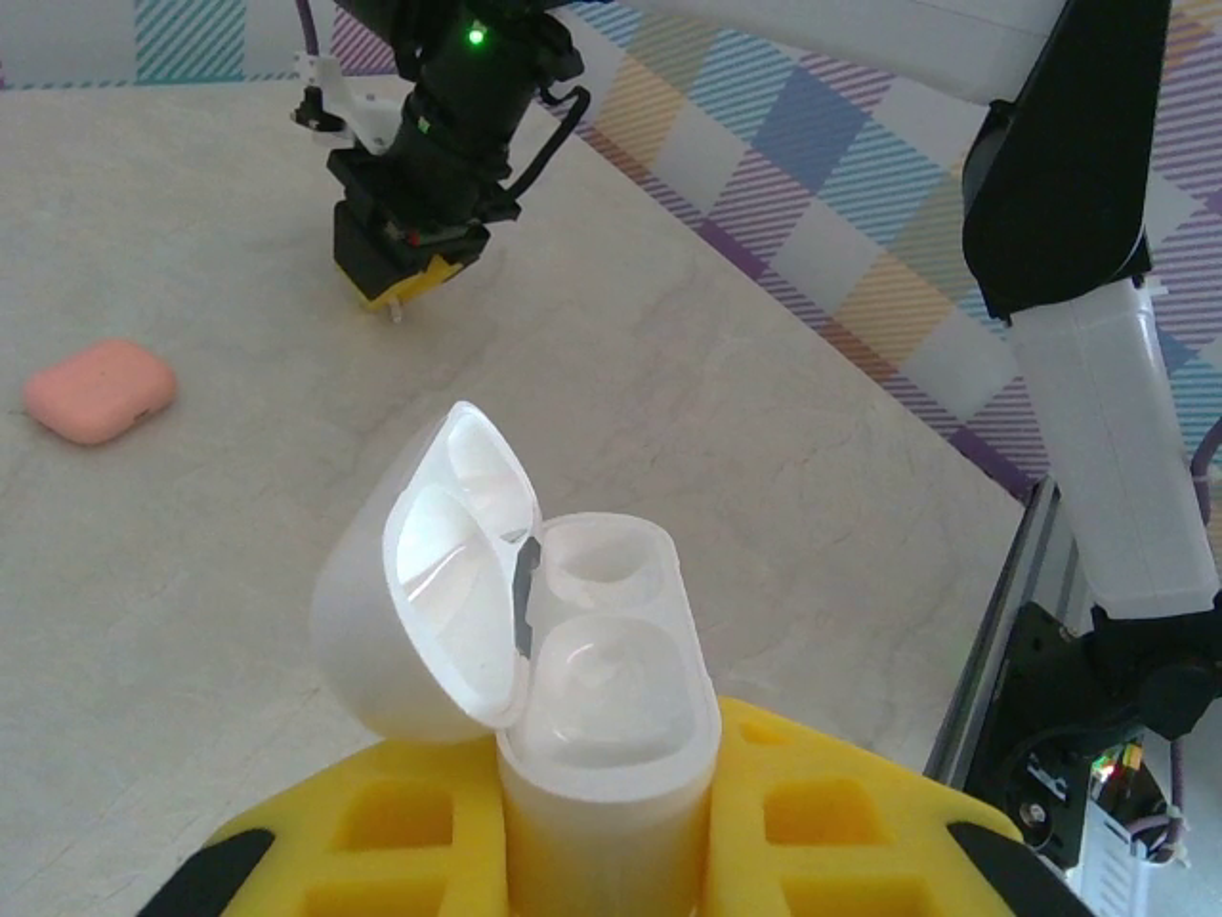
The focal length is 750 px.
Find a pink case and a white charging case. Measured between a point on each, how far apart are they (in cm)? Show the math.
Pink case: at (102, 392), depth ≈ 35.0 cm
White charging case: at (608, 713), depth ≈ 7.0 cm
Offset in the image plane ≈ 24.2 cm
Depth offset = 35.0 - 7.0 = 28.0 cm
Total distance = sqrt(offset in the image plane^2 + depth offset^2) = sqrt(24.2^2 + 28.0^2) = 37.0 cm
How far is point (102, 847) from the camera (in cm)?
25.9
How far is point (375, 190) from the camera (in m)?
0.40
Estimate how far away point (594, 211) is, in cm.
70.6
